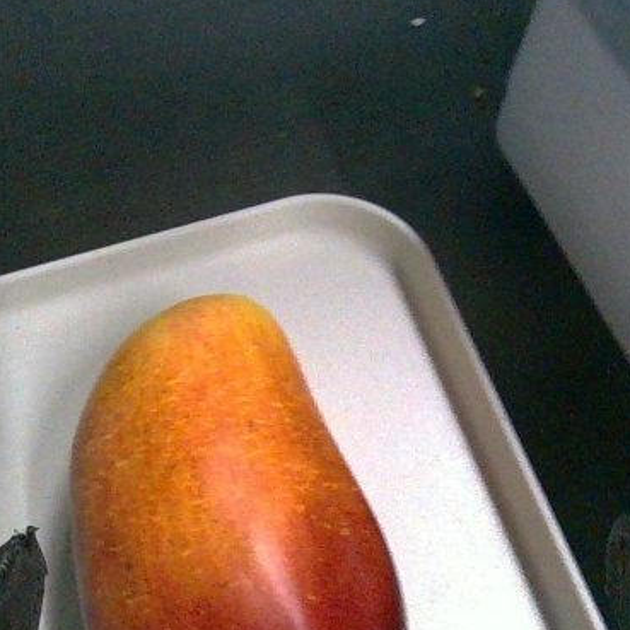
The dark red mango at (238, 560) on the left side of the tool?
[A] No [B] Yes
B

how far is the dark red mango at (238, 560) in front of gripper along the direction its pointing
Roughly is fine.
1 cm

